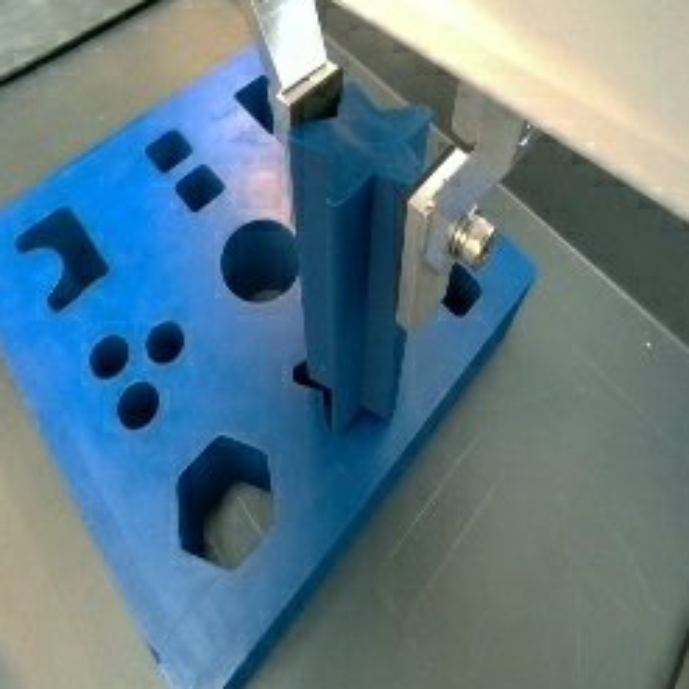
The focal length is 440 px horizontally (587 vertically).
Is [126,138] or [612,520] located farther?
[126,138]

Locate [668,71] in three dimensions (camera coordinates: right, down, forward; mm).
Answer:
(47, -30, 63)

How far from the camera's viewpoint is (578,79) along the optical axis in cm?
7.0

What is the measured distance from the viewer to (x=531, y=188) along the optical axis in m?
0.318

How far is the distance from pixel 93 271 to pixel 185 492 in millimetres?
146

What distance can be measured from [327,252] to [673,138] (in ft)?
0.259

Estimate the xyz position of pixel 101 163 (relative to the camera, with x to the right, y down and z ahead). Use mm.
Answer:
(-145, -81, 256)

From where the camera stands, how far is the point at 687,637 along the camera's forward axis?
0.217 metres

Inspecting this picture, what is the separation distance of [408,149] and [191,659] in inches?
6.05

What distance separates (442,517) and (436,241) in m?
0.157

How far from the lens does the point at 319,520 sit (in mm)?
182

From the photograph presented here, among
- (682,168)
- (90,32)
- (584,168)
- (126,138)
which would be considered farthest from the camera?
(90,32)

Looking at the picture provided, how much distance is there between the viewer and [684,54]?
0.062 m

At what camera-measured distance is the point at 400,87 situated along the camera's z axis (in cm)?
36.8

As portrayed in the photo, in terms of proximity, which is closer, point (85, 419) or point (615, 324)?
point (85, 419)

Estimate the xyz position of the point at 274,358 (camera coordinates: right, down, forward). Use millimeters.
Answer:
(-34, 5, 211)

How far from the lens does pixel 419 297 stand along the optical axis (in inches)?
4.79

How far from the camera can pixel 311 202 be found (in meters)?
0.124

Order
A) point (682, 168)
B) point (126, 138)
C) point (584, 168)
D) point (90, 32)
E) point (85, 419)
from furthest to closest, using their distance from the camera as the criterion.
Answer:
point (90, 32)
point (584, 168)
point (126, 138)
point (85, 419)
point (682, 168)

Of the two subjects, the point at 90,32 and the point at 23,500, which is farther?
the point at 90,32

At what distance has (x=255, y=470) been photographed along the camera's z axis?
21.4 cm

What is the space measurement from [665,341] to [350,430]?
8.95 inches
